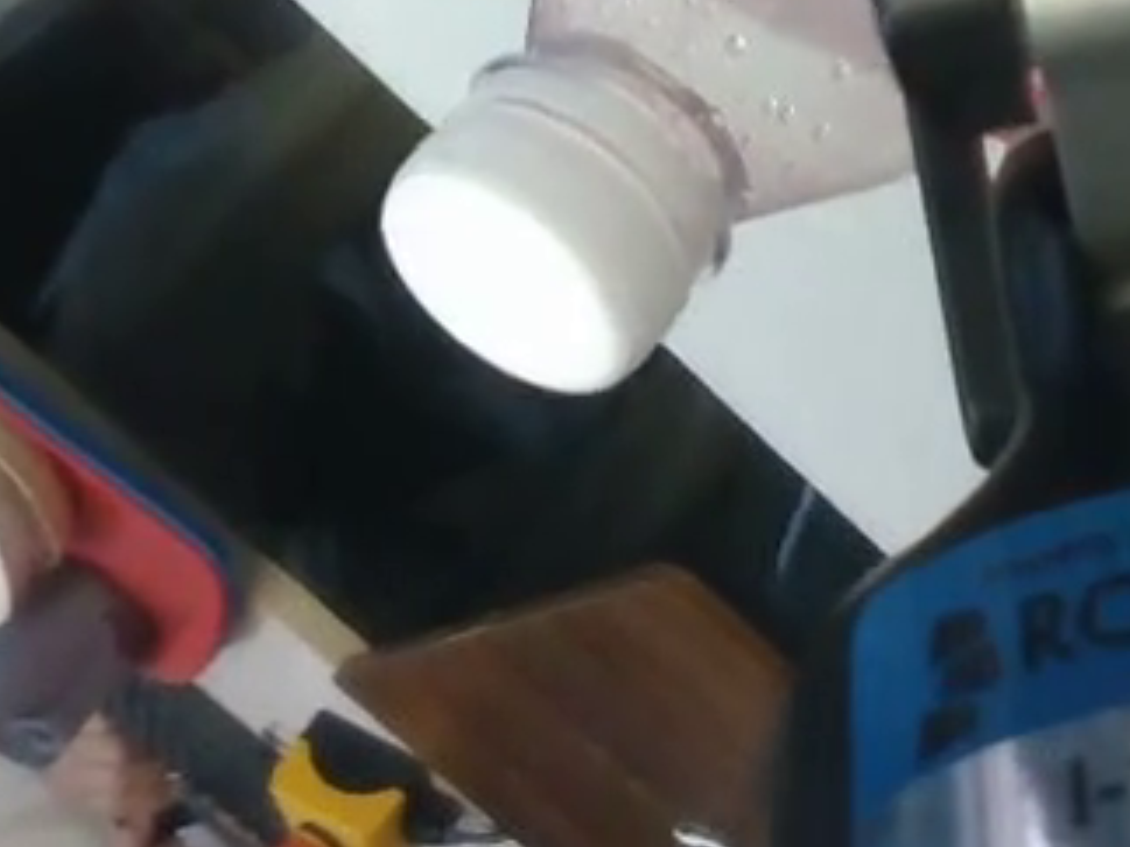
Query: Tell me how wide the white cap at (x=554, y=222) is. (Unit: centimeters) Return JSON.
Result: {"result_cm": 3.1}
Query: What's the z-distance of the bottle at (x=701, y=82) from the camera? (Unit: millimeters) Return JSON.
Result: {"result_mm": 224}
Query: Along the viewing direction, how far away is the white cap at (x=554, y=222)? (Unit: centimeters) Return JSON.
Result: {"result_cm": 21.0}
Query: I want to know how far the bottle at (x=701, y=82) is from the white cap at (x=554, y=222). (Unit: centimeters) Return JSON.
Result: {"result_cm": 2.4}
